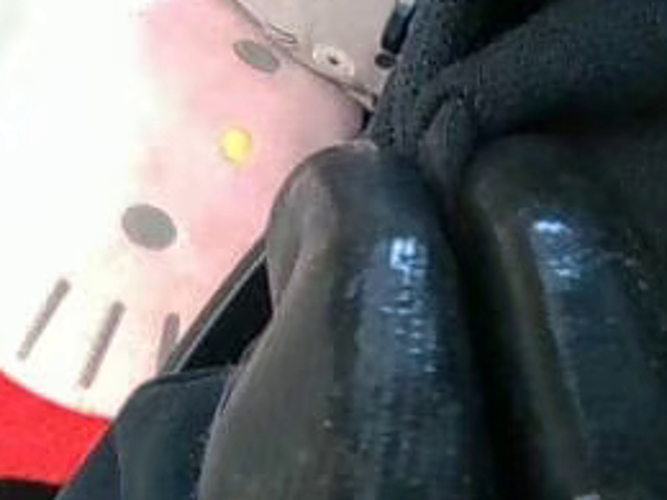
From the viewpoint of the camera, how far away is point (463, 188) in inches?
3.20

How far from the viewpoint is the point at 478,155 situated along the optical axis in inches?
3.33

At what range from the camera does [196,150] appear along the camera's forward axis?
752 millimetres

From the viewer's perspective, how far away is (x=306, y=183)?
0.082m

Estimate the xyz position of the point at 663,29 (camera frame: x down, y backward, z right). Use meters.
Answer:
(-0.020, -0.095, 0.030)

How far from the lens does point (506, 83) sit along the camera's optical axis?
90 mm

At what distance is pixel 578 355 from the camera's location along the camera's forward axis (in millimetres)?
60

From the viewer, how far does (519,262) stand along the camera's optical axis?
2.71 inches

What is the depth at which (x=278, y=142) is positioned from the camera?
0.763 m

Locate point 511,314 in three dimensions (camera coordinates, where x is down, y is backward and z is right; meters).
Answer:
(0.004, -0.065, 0.011)

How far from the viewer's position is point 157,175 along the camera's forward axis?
0.744m

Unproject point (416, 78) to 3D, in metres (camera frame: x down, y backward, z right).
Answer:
(-0.015, -0.092, 0.007)

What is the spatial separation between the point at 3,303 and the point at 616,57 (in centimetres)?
69.0
